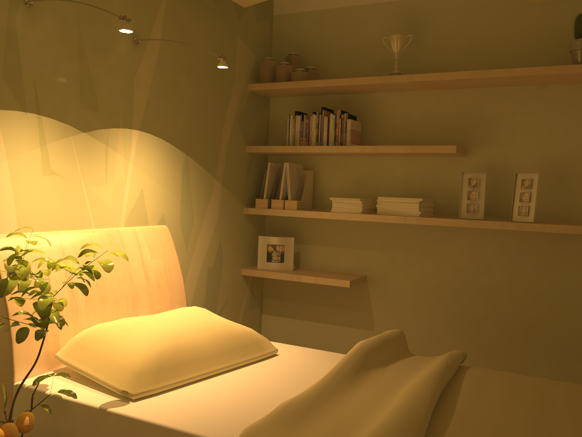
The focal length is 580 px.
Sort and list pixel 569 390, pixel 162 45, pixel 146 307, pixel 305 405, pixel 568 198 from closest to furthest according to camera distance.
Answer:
pixel 305 405, pixel 569 390, pixel 146 307, pixel 162 45, pixel 568 198

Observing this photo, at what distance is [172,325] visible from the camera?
2.29 meters

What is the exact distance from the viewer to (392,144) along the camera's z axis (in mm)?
3648

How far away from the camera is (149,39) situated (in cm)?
275

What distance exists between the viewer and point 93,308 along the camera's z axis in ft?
7.89

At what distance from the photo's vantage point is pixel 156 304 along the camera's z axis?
2.75 meters

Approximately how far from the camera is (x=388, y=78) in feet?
11.0

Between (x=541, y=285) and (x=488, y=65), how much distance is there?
1.29 meters

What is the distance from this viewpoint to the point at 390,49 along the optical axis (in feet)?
11.5

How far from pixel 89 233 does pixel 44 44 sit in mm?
803

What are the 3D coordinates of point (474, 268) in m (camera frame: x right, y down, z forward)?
(1.07, 0.29, 3.45)

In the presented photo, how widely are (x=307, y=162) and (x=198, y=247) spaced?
1.01m

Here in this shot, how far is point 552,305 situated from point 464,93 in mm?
1303

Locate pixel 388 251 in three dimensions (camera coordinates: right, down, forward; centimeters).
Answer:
(61, 21, 368)

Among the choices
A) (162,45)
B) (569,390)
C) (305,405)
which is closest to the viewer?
(305,405)

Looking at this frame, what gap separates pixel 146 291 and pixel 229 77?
1.49 metres

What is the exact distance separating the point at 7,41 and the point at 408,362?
1995 mm

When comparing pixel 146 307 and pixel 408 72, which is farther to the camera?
pixel 408 72

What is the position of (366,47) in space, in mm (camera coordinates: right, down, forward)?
(481, -1092, 3708)

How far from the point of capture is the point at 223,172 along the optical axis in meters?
3.56

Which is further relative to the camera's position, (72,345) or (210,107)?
(210,107)

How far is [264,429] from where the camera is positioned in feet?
5.31

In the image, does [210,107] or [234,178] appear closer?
[210,107]
